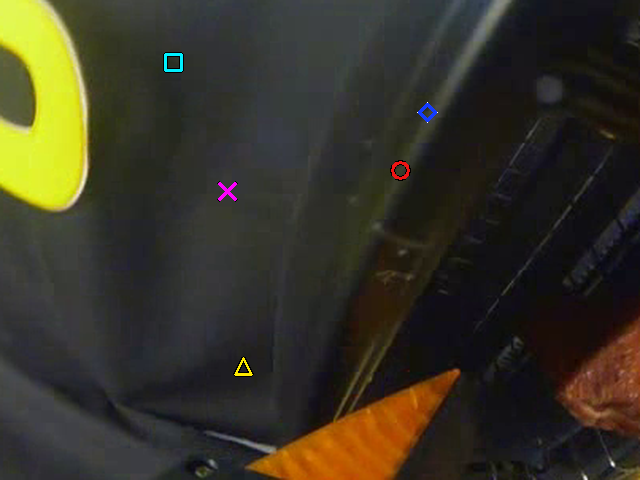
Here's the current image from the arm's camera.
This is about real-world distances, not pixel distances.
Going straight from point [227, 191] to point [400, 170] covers 43 cm.
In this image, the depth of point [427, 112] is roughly 9 cm.
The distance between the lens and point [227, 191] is 51 cm.
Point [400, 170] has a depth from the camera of 10 cm.
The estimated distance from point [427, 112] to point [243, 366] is 62 cm.
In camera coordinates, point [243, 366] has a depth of 65 cm.
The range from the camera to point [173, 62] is 43 cm.
